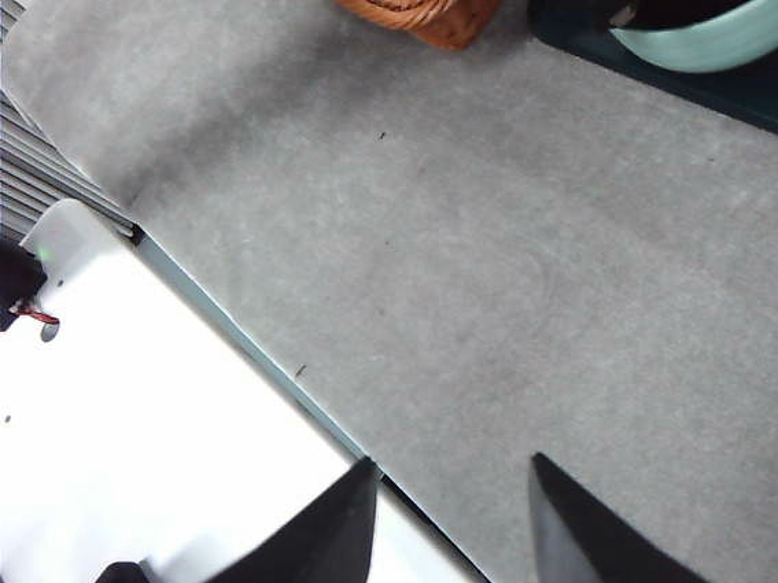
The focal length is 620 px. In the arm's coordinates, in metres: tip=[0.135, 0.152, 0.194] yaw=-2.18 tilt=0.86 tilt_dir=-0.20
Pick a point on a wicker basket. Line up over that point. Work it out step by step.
Wicker basket: pixel (446, 24)
Spot straight below the gripper: (616, 538)
Gap right in the image ~ -0.061 m
Gap up in the image ~ 0.281 m
Image right, in the arm's axes = (cos(yaw), sin(yaw)) = (cos(-2.18), sin(-2.18)) = (-0.572, -0.820)
Image up, in the arm's axes = (-sin(yaw), cos(yaw)) = (0.820, -0.572)
Move = gap right * image right + gap up * image up = -0.061 * (-0.572, -0.820) + 0.281 * (0.820, -0.572) = (0.265, -0.111) m
Goal = tip + move = (0.135, 0.152) + (0.265, -0.111) = (0.400, 0.041) m
Length of the move = sqrt(0.265**2 + (-0.111)**2) = 0.287 m
Lined up to begin with (within 0.02 m)? 0.287 >= 0.02, so no
